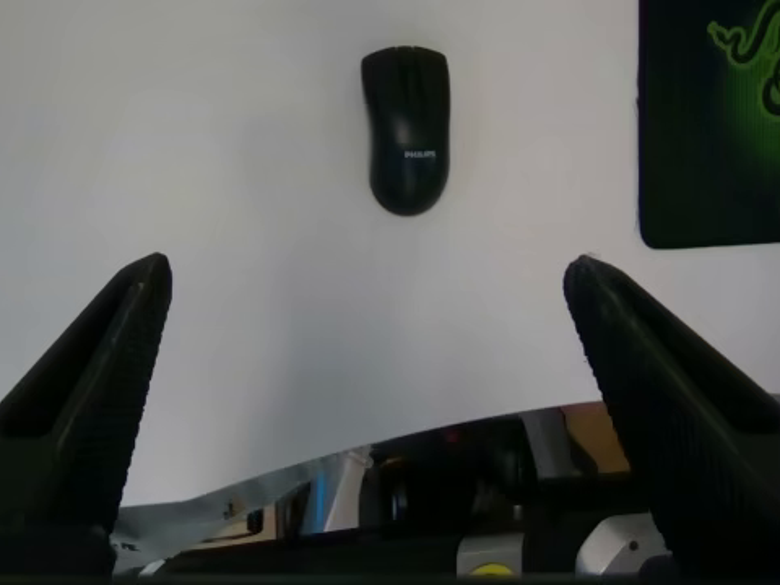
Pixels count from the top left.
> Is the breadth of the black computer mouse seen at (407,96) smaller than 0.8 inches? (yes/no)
no
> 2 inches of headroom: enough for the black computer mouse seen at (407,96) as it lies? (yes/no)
yes
